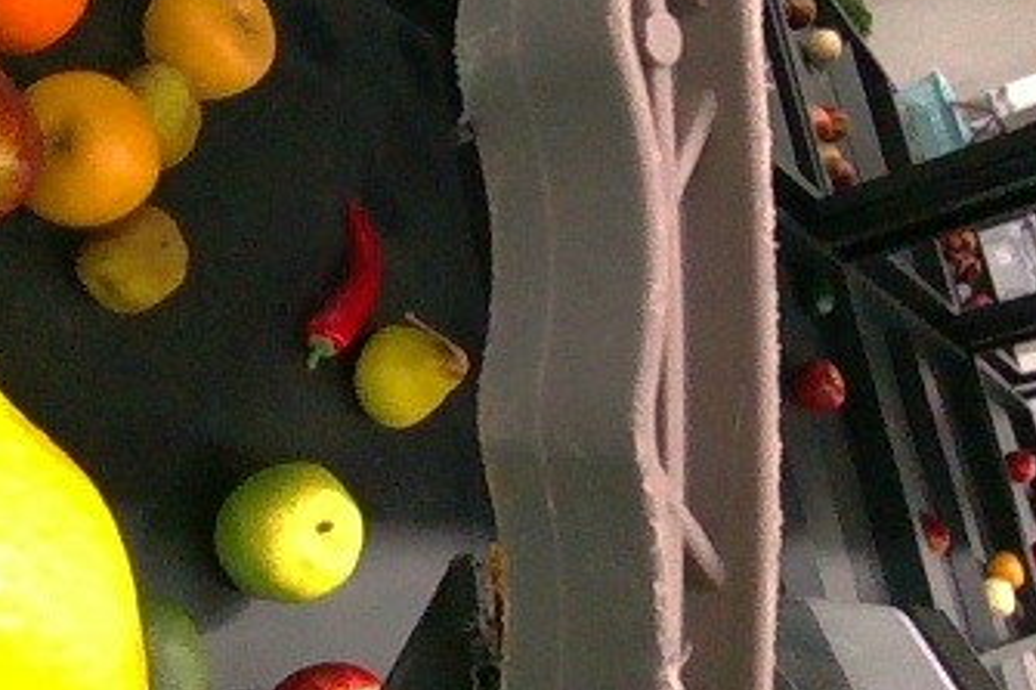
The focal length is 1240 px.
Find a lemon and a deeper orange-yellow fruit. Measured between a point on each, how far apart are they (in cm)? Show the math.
Lemon: pixel (131, 261), depth ≈ 66.5 cm
Deeper orange-yellow fruit: pixel (103, 150), depth ≈ 63.1 cm
Gap across the image ≈ 5.5 cm
Depth gap = 66.5 - 63.1 = 3.4 cm
Distance = sqrt(gap across the image^2 + depth gap^2) = sqrt(5.5^2 + 3.4^2) = 6.5 cm
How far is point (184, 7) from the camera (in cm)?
74.5
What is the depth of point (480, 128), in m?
0.069
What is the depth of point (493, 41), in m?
0.067
